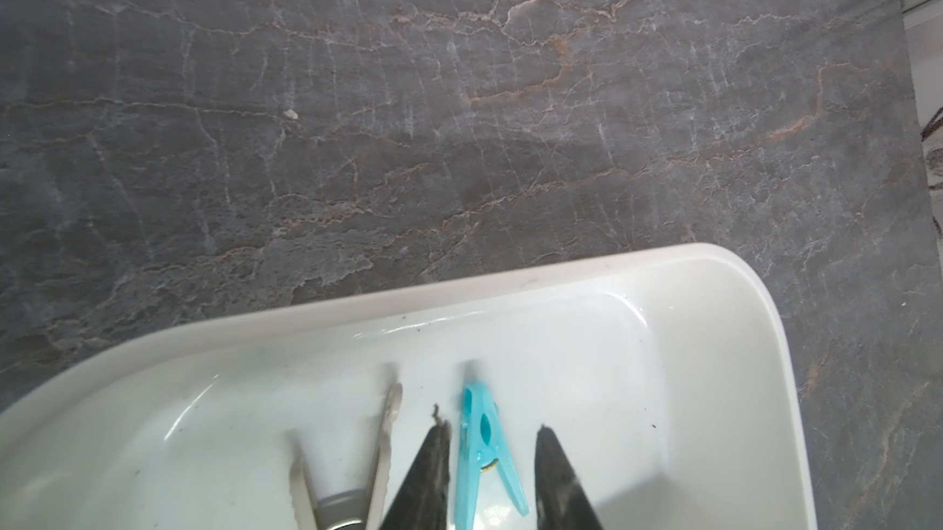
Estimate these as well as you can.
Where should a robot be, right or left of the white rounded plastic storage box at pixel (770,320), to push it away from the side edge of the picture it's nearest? right
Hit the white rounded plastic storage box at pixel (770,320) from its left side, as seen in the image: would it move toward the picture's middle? no
